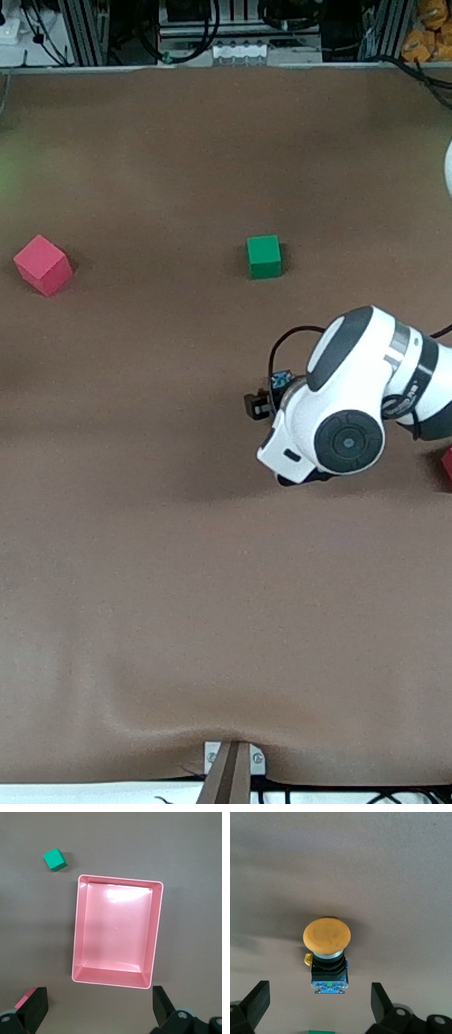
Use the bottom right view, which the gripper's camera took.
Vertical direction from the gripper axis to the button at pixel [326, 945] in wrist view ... up
